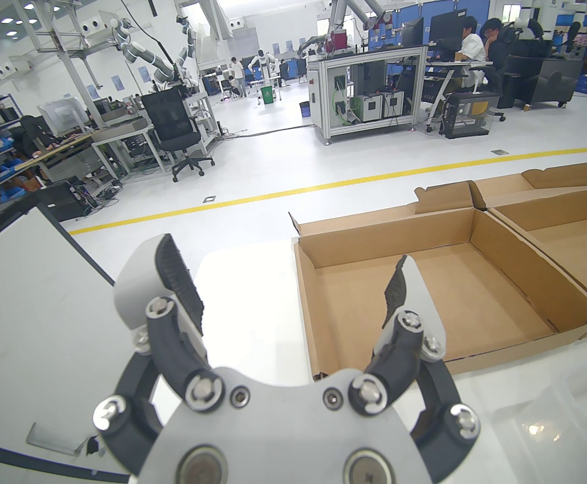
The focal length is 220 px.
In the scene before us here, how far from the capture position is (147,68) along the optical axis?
3656 mm

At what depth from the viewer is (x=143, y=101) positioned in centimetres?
259.3

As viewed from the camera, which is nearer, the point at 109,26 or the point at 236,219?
the point at 236,219

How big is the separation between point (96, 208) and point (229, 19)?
535.1 centimetres

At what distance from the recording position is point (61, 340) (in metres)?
0.387

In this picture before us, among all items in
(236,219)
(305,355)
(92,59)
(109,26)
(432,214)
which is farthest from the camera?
(92,59)

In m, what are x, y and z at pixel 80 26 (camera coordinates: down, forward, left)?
(-3.245, 2.767, 3.064)

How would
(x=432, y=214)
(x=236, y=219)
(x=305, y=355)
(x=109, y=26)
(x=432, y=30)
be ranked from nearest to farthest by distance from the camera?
(x=305, y=355)
(x=432, y=214)
(x=236, y=219)
(x=432, y=30)
(x=109, y=26)

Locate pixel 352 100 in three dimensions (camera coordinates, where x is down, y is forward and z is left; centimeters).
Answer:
(-194.5, 287.9, -89.0)

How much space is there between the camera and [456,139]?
240.1 cm

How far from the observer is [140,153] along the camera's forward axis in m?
3.632

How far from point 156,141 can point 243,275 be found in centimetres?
349.0

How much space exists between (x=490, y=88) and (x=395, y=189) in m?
2.401

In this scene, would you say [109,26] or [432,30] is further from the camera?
[109,26]

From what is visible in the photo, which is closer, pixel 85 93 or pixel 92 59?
pixel 85 93

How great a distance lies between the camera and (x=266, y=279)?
41.7cm

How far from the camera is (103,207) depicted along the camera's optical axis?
2690mm

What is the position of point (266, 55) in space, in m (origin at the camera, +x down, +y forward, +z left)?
(-4.419, 4.897, 0.455)

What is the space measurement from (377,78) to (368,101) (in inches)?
25.49

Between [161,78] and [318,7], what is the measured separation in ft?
12.093

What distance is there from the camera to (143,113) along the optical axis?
2959 mm

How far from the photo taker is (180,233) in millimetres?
1900

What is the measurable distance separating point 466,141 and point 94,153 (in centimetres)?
513.0
